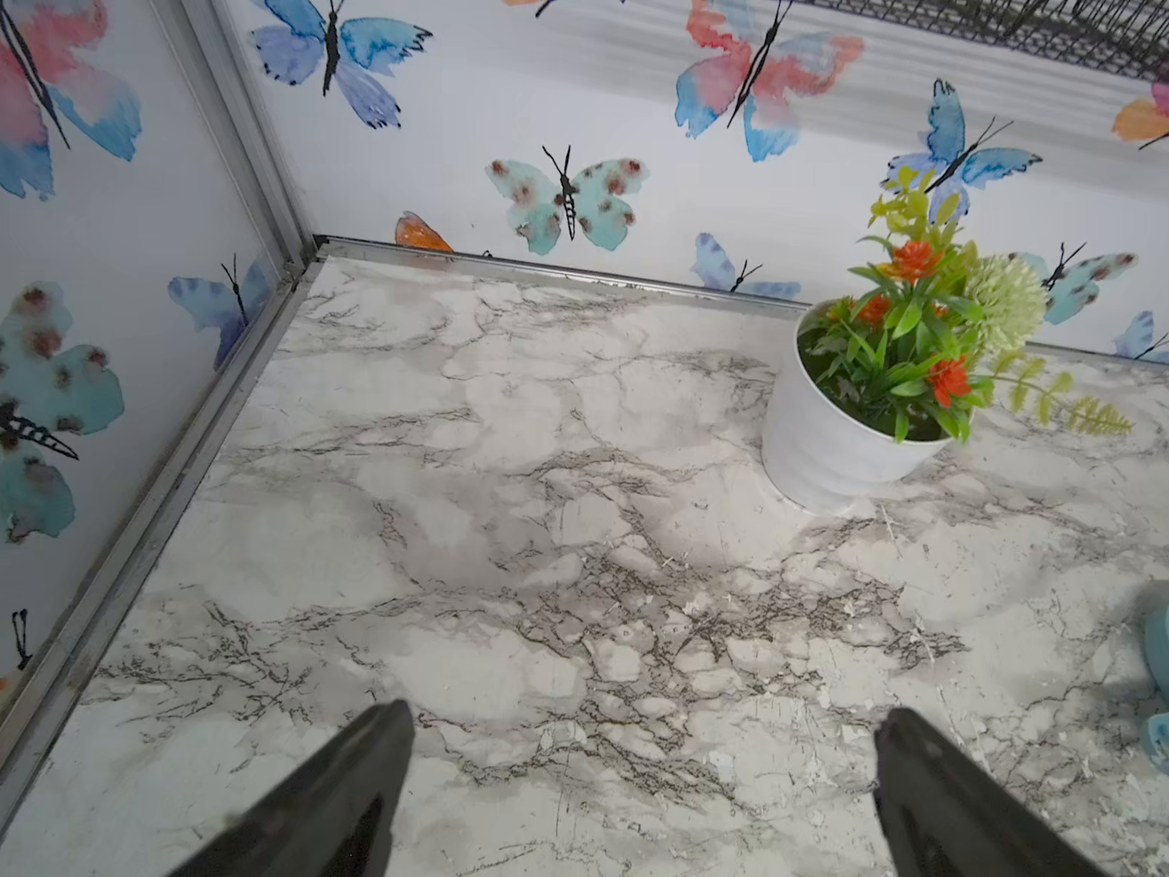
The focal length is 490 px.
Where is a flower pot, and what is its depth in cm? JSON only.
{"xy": [838, 439], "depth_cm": 31.7}
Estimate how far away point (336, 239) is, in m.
0.512
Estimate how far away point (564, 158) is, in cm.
45.5
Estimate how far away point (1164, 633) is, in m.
0.368
